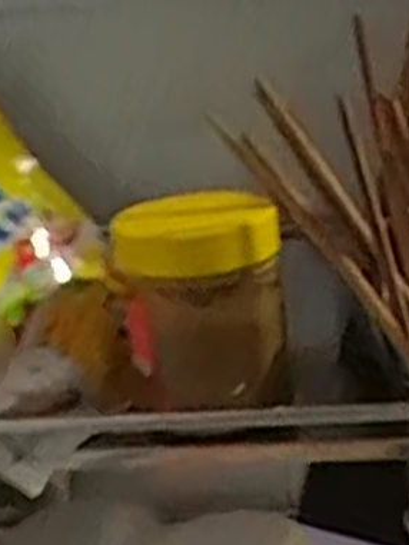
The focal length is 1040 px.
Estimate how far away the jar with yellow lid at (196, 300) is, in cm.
51.0
